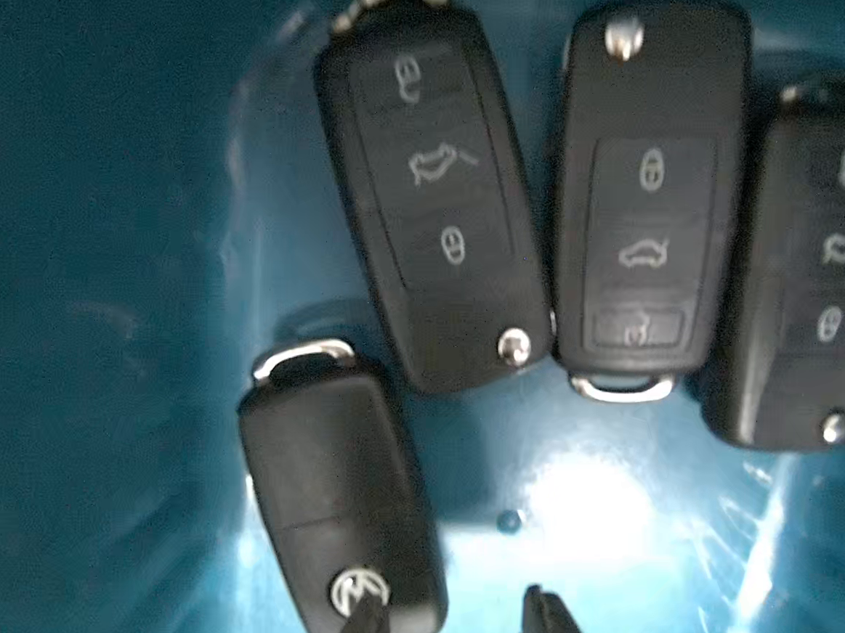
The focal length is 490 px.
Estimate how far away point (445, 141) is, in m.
0.080
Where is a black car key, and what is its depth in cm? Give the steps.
Position in the image: (415, 117)
Edge pixels: (345, 208), (521, 162)
Size in the image = √((521 - 345)² + (208 - 162)²) = 182 px
Actual size ≈ 3.0 cm
Depth = focal length × actual size / size in the image = 490 × 3.0 / 182 = 8.1 cm
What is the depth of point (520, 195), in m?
0.083
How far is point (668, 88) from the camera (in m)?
0.084
